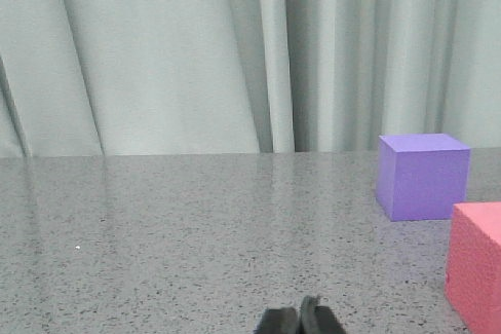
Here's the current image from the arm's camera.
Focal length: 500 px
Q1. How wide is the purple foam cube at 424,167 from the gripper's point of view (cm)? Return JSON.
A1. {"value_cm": 7.7}

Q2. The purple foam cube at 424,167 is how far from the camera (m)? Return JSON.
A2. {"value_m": 0.406}

